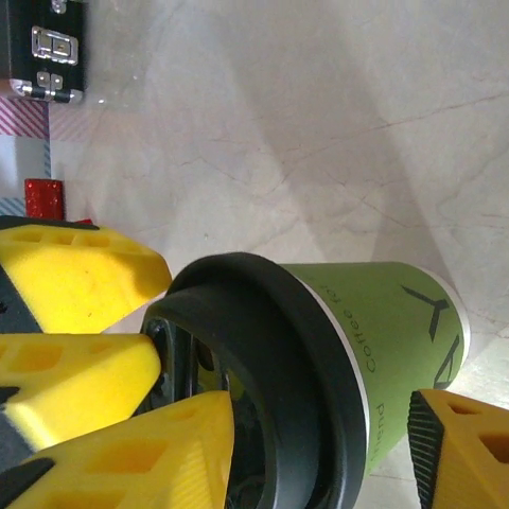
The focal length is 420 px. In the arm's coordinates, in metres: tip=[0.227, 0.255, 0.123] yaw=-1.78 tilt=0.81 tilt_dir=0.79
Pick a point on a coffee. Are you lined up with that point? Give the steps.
Coffee: at (405, 329)
Spot straight below the gripper: (346, 400)
Gap right in the picture: about -0.007 m, ignoring height (the point only appears right of the landing spot because of the viewpoint)
Gap up in the picture: about 0.010 m
Picture right, in the arm's axes = (cos(yaw), sin(yaw)) = (cos(-1.78), sin(-1.78)) = (-0.208, -0.978)
Picture up, in the arm's axes = (-sin(yaw), cos(yaw)) = (0.978, -0.208)
Move = gap right * picture right + gap up * picture up = -0.007 * (-0.208, -0.978) + 0.010 * (0.978, -0.208) = (0.011, 0.005) m
New position = tip + move = (0.227, 0.255) + (0.011, 0.005) = (0.238, 0.260) m
Length of the move = sqrt(0.011^2 + 0.005^2) = 0.012 m
Lined up (within 0.02 m)? 0.012 < 0.02, so yes
